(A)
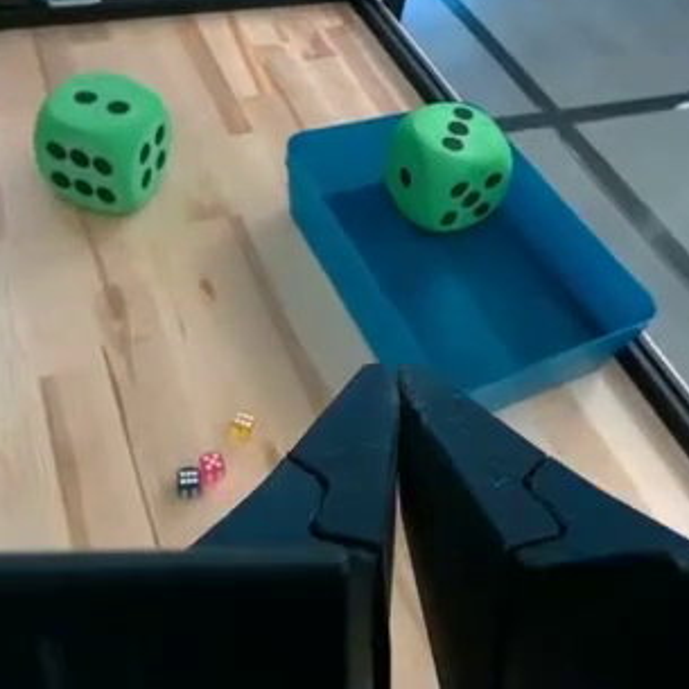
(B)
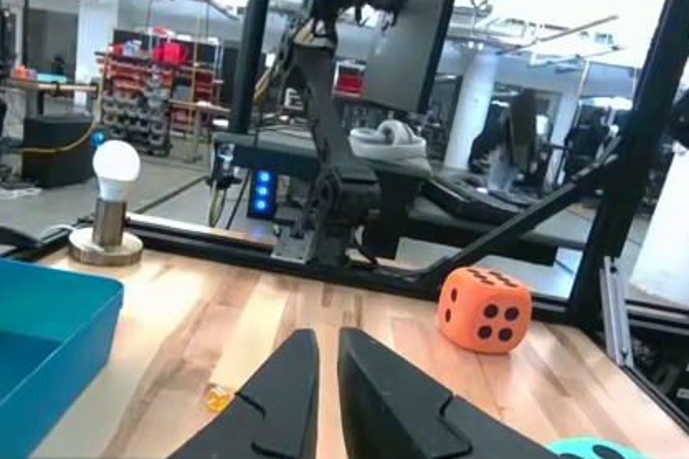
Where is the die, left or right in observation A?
left
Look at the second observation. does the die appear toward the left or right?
right
